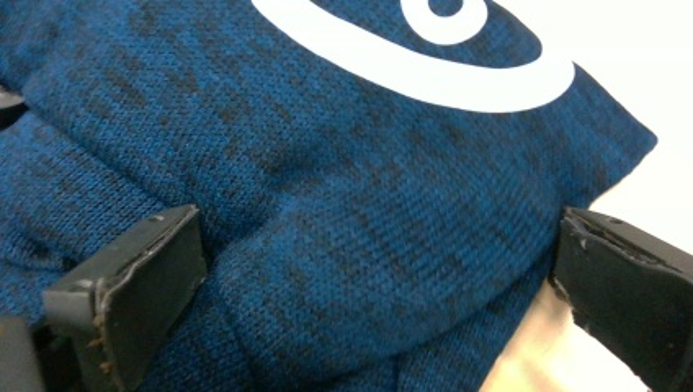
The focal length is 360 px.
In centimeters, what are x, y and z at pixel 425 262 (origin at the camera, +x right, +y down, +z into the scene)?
(1.8, 1.5, 8.1)

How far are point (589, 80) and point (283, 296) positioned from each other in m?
0.103

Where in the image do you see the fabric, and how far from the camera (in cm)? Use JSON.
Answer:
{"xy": [352, 221], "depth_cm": 8.2}

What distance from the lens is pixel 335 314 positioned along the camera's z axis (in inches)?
3.03

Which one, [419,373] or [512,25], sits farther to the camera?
[512,25]

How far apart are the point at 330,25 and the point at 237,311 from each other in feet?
0.253

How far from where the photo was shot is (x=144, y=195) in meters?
0.084

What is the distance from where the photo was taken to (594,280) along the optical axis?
7.8 centimetres

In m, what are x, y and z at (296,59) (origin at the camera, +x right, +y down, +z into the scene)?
(-0.013, -0.036, 0.094)

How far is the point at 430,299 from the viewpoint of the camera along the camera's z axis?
0.263 ft

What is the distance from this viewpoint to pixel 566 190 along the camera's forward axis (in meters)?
0.094

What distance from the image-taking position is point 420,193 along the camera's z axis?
0.085 metres

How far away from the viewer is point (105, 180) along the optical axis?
8.3 cm

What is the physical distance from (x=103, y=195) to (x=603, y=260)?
4.42 inches

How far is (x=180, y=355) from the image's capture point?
75 mm

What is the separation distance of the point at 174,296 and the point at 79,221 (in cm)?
3.0
